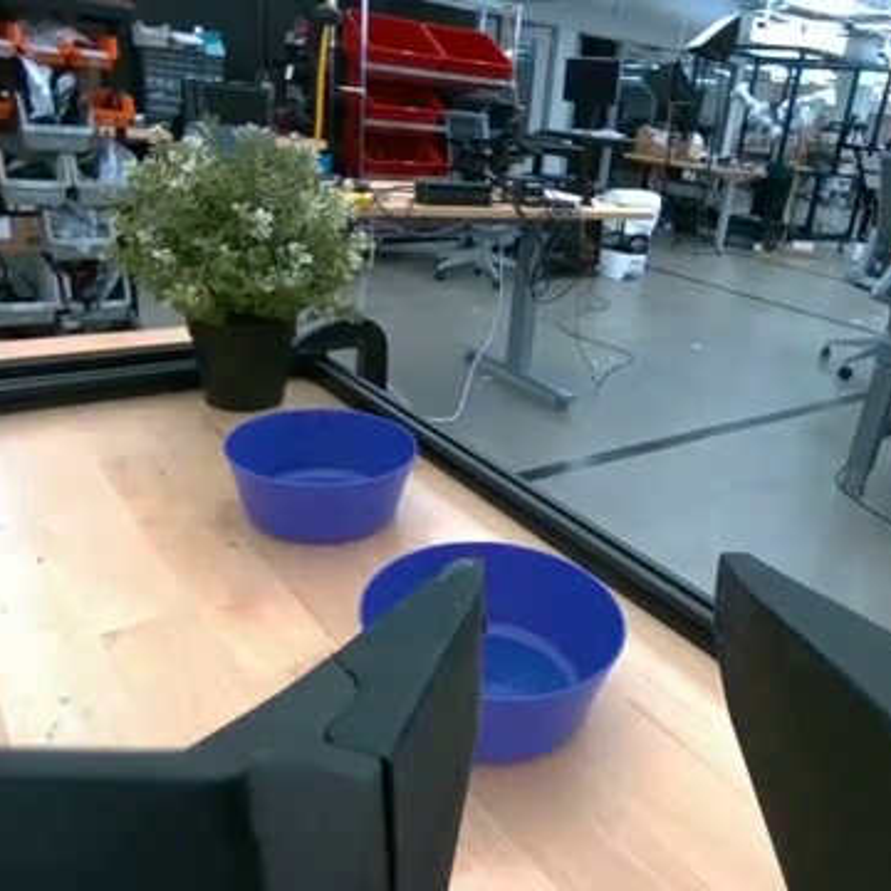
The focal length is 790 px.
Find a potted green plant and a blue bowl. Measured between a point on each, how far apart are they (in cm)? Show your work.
Potted green plant: at (241, 246), depth ≈ 56.7 cm
Blue bowl: at (322, 461), depth ≈ 55.9 cm
Difference in the image plane ≈ 16.6 cm
Depth difference = 56.7 − 55.9 = 0.8 cm
Distance = √(difference in the image plane² + depth difference²) = √(16.6² + 0.8²) = 16.6 cm
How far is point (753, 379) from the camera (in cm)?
383.5
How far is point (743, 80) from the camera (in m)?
5.241
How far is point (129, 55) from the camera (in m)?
2.173
